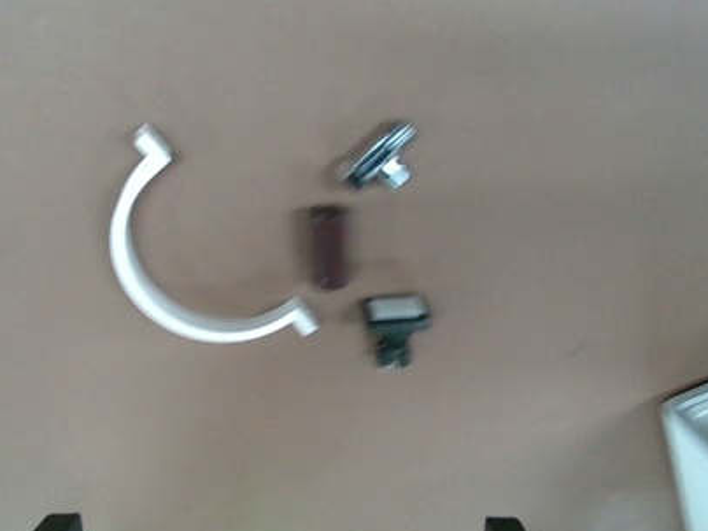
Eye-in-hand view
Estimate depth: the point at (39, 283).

approx. 511 mm

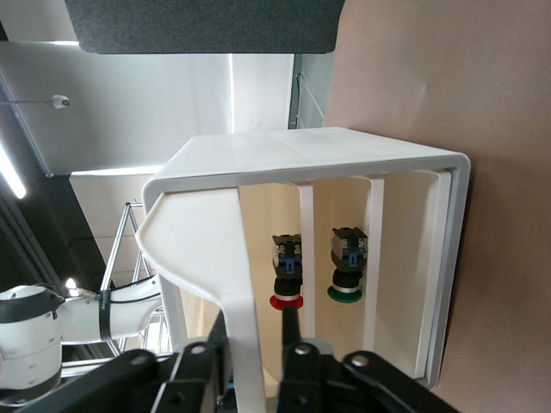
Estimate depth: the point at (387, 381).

approx. 100 mm

